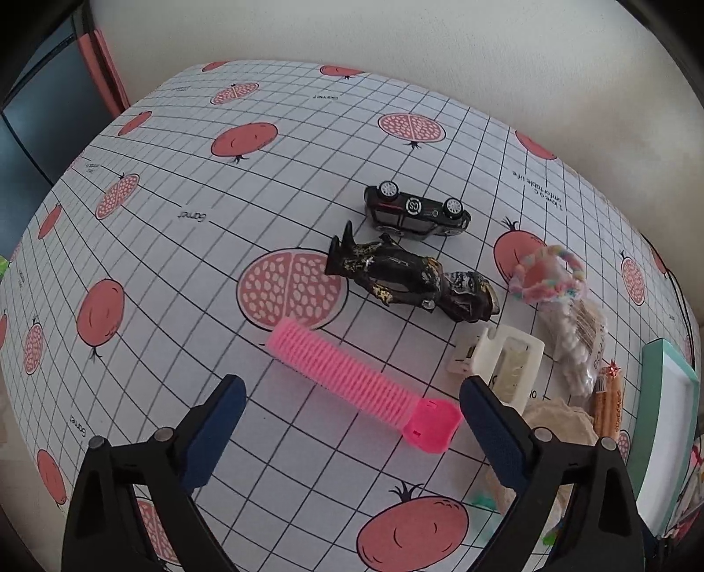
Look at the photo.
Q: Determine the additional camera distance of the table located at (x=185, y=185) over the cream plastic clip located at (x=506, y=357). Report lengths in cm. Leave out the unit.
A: 6.5
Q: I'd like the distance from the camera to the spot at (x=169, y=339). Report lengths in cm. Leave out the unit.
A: 15.4
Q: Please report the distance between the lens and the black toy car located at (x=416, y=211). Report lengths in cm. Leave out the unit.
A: 16.0
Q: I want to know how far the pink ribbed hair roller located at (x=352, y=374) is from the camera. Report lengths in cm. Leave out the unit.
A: 13.1
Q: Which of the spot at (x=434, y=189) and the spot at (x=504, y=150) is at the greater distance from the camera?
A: spot at (x=504, y=150)
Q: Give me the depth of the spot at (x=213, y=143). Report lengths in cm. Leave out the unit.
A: 22.5
